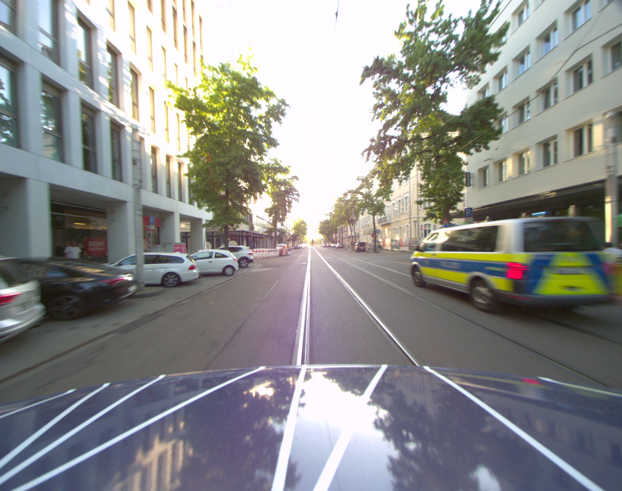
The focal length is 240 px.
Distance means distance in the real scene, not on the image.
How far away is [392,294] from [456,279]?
2167 millimetres

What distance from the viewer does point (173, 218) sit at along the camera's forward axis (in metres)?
15.2

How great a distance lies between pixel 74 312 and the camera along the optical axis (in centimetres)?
525

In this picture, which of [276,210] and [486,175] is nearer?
[486,175]

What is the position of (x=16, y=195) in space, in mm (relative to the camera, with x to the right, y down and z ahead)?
(-9239, -1575, 7158)

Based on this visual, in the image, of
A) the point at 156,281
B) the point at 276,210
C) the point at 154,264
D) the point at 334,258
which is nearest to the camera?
the point at 156,281

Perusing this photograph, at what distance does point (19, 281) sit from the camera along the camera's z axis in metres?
4.16

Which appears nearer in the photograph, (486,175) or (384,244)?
(486,175)

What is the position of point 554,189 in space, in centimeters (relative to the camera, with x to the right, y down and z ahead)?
(1357, -315, 1365)

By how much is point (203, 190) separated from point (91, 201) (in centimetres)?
510

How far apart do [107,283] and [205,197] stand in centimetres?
912

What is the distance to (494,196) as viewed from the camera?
17925mm

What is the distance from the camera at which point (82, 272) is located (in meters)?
5.78

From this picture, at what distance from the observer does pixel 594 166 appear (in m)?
11.7

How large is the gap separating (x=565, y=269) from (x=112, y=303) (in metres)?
9.10

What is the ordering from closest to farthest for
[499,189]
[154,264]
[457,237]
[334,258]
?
[457,237] → [154,264] → [499,189] → [334,258]

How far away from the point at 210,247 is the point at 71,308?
2902 centimetres

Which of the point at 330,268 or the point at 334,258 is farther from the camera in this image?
the point at 334,258

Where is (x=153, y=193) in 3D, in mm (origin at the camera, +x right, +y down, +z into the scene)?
(-9281, -3026, 13649)

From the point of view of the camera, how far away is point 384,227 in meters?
45.0

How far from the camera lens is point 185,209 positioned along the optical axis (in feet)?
54.2

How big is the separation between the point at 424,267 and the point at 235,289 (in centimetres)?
696

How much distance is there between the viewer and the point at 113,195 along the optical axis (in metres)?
10.5
